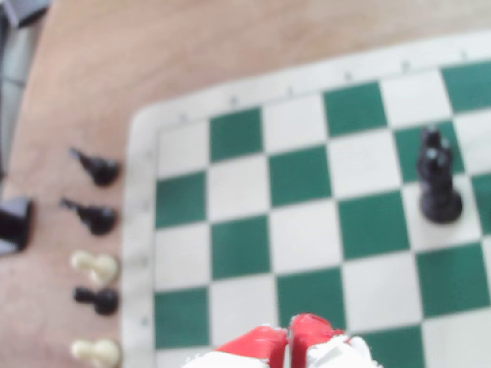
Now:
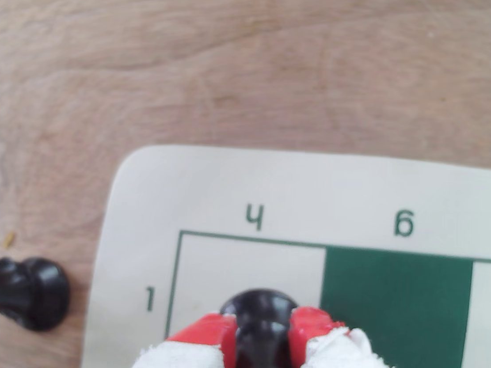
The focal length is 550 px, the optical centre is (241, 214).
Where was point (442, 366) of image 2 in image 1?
[256, 139]
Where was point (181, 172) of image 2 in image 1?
[156, 110]
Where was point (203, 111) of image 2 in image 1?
[161, 88]
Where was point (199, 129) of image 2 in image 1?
[161, 94]
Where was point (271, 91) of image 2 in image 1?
[184, 74]
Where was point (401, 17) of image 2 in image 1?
[230, 32]
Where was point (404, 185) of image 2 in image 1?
[233, 87]
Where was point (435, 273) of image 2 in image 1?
[248, 110]
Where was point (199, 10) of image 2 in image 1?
[156, 55]
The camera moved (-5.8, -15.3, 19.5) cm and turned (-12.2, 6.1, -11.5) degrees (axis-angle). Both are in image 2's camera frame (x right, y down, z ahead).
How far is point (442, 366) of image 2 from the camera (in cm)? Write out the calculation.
Same point in image 1: (256, 139)
Lens distortion: too large to triangulate
Depth by eye ~ 12.0 cm
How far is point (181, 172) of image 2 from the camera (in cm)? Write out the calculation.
Same point in image 1: (156, 110)
Lens distortion: small
With the camera's turn undone = (156, 110) rotated by (12.2, -6.1, 11.5) degrees = (124, -44)
Disparity in y = -44 - 172 = -216 px
Pixels from centre = -44 - 214 = -258 px
Depth = (focal length * move down - pixels from centre * move ahead) / disparity = (550 * (-15.3) - (-258) * 19.5) / (-216) = (-8415 - (-5031)) / (-216) = -3384 / (-216) = 15.7 cm
